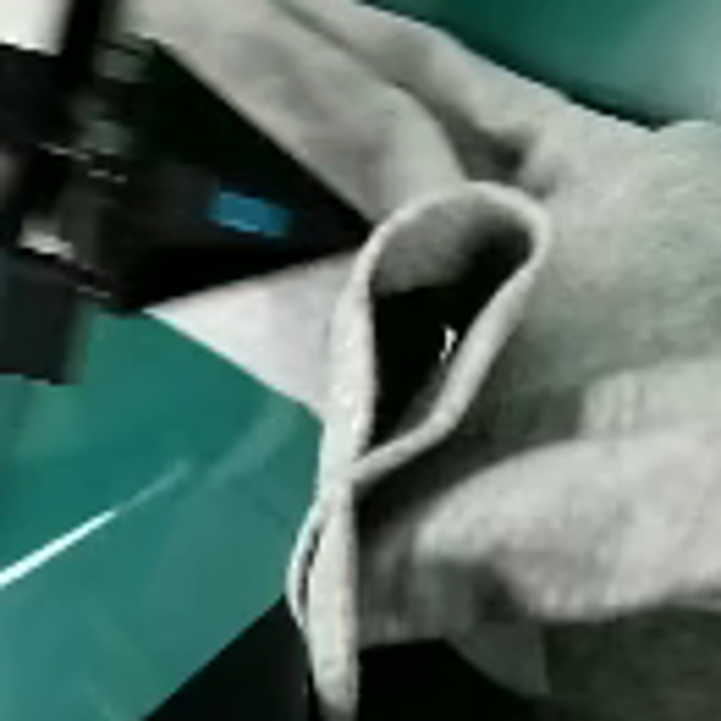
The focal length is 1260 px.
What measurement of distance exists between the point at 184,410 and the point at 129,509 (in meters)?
0.054

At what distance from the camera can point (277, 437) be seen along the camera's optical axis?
45.7 cm

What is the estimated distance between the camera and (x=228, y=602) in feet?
1.578

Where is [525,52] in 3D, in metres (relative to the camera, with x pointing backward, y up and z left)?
(-0.389, 0.093, -0.049)

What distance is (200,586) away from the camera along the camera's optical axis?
1.602 ft

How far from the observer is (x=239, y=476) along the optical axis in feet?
1.540

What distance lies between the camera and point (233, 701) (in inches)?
4.93

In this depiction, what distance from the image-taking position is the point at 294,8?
0.398 meters

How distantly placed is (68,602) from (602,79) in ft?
1.027

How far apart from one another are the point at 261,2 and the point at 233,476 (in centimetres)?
17.2

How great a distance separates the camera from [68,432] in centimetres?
52.2

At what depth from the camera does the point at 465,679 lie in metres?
0.130

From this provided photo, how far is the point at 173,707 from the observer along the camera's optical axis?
12.5 cm

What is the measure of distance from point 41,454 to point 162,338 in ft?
0.301

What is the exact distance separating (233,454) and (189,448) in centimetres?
2.2

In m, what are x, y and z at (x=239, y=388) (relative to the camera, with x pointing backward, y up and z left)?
(-0.465, -0.010, 0.045)

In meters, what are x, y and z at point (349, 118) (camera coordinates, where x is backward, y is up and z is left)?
(-0.376, 0.071, 0.003)

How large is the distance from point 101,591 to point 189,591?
0.052 meters
